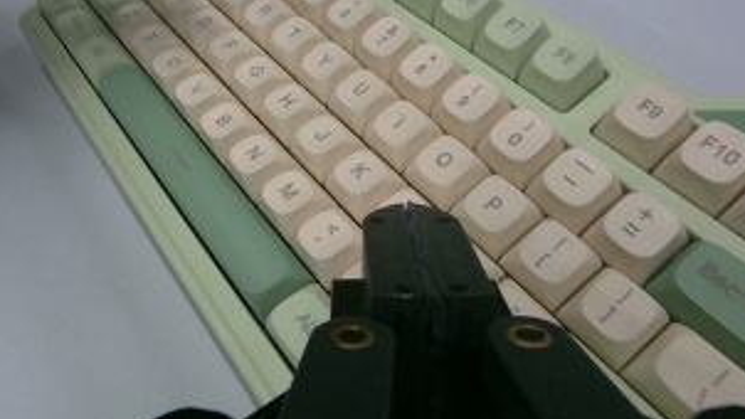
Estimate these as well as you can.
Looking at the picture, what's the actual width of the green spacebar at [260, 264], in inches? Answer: 0.7 in
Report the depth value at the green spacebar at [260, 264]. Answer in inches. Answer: 5.7 in
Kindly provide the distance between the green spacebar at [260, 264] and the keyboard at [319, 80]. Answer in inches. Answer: 2.6 in
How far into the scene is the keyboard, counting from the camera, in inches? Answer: 6.9 in
